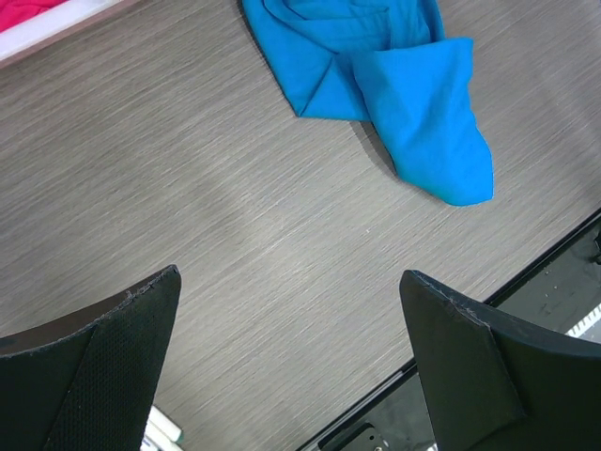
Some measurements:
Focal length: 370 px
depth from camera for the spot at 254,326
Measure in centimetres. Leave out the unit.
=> 41
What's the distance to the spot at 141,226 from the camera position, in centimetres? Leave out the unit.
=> 37
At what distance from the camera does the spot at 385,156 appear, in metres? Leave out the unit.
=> 0.43
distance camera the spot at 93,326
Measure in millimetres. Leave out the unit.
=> 86
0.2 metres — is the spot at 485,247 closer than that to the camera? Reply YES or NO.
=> NO
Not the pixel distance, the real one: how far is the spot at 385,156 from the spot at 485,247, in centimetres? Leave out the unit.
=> 19
